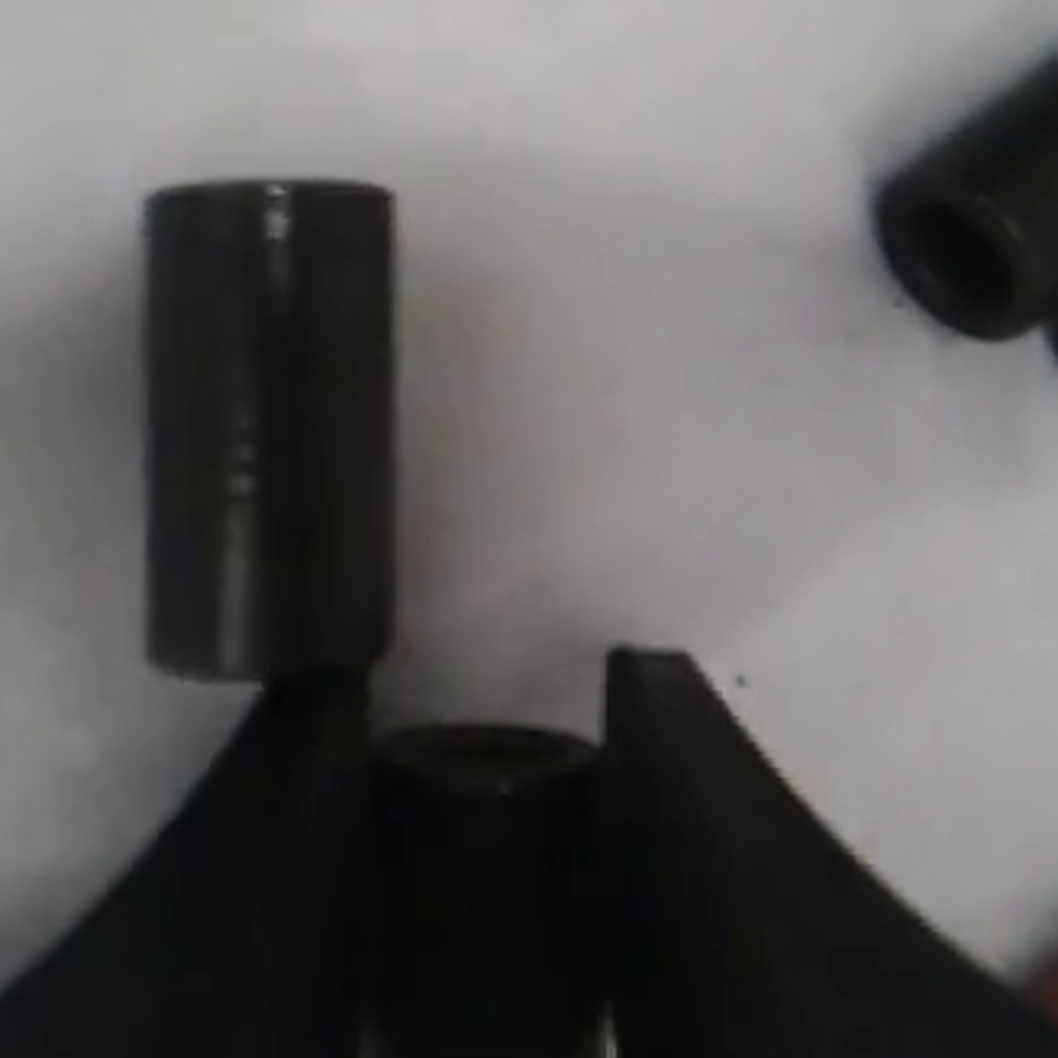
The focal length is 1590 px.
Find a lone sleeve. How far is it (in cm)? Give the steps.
Location: (269, 424)
Edge pixels: (269, 182), (269, 678)
Size in the image = 678 - 182 = 496 px
Real size ~ 3.3 cm
Depth = focal length * real size / size in the image = 1590 * 3.3 / 496 = 10.6 cm
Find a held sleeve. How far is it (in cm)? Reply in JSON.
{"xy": [485, 924], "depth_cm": 10.3}
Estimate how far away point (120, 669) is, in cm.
11.6
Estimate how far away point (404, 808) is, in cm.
10.6
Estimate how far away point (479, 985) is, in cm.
10.3
